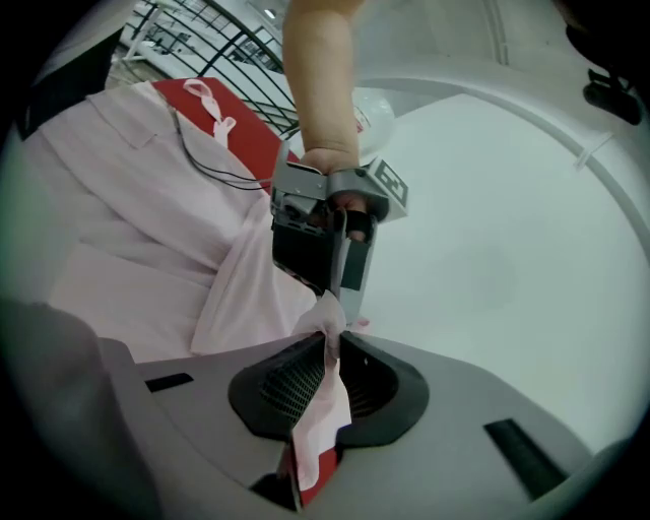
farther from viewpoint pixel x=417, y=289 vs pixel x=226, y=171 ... Pixel x=417, y=289
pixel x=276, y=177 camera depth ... 0.120m
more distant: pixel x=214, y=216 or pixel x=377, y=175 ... Pixel x=214, y=216
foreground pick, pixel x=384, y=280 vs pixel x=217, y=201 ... Pixel x=217, y=201
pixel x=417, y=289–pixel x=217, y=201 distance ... 0.537m
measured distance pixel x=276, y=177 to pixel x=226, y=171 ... 0.208m
